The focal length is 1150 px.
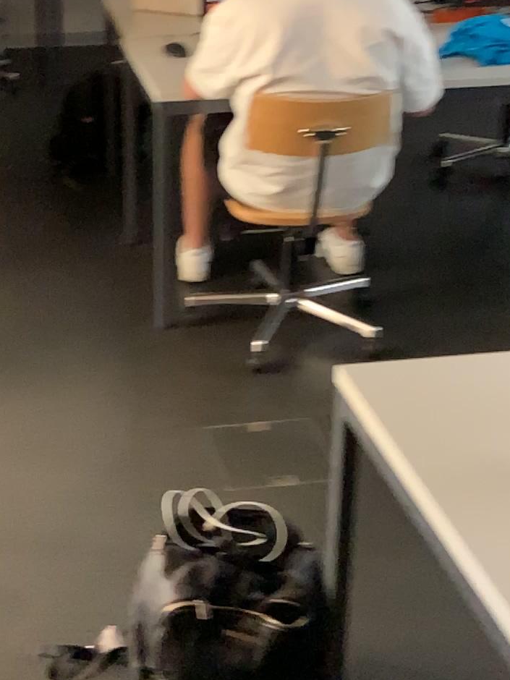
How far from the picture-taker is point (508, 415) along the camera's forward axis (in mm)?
1595

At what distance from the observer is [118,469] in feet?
8.97

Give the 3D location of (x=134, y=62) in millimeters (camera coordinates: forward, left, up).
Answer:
(4416, 467, 1082)

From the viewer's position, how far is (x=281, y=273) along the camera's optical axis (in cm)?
355

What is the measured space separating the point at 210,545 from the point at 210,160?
74.5 inches

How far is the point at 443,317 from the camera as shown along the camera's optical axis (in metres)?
3.45

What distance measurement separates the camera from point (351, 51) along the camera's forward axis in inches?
109

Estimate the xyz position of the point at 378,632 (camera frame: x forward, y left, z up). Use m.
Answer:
(1.93, -0.19, -0.46)

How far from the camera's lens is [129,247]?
13.0 ft

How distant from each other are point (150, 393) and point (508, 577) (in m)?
1.84

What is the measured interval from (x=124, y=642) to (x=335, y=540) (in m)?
0.54

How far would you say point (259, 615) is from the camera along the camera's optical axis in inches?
72.8

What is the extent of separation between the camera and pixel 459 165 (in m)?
4.67

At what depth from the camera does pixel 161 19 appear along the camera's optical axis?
4.51 meters

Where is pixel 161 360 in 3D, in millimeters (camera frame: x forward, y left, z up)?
(3220, 259, -58)
